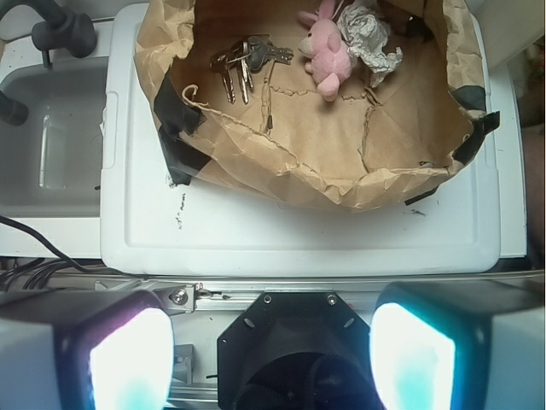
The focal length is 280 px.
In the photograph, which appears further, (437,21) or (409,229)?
(409,229)

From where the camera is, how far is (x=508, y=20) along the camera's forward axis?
23.9cm

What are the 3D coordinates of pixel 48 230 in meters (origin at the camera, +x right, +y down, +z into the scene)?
(-0.231, 0.023, 0.294)

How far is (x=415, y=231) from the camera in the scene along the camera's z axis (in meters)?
0.276

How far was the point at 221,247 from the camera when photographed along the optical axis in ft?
0.924

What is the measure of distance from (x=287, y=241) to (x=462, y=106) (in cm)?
18.0

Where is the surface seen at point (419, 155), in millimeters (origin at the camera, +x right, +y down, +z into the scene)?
(161, -54, 277)

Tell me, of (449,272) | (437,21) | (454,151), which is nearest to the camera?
(454,151)

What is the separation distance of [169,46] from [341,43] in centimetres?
16.3

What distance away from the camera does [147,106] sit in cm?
29.3

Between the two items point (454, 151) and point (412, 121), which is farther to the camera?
point (412, 121)

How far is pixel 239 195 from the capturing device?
0.284m

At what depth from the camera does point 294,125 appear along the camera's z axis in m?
0.288

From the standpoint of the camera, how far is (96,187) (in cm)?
30.3

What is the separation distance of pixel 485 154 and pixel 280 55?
0.239 metres

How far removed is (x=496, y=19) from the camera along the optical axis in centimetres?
25.5

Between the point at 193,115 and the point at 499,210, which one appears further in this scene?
the point at 499,210

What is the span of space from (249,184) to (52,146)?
0.890ft

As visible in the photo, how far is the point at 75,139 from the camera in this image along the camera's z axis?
1.025ft

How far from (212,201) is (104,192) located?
0.115 meters

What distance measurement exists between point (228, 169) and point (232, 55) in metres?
0.168

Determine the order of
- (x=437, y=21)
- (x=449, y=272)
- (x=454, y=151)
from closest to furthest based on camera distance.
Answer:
(x=454, y=151)
(x=437, y=21)
(x=449, y=272)

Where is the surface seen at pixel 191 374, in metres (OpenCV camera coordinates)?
(-0.068, 0.166, 0.275)
